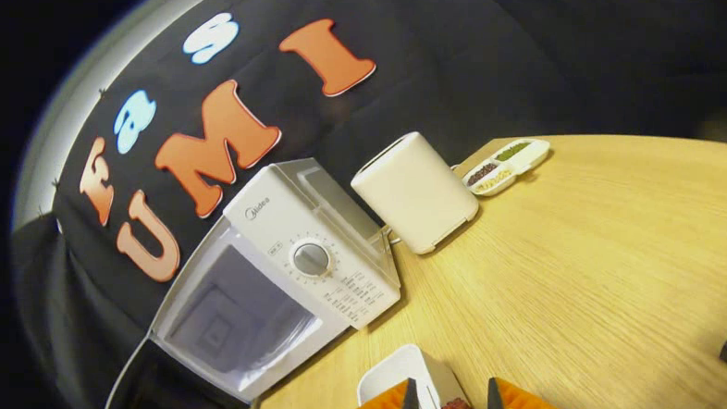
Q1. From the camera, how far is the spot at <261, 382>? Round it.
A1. 42 cm.

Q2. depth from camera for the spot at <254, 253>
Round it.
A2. 36 cm.

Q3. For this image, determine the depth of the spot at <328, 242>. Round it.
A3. 34 cm.

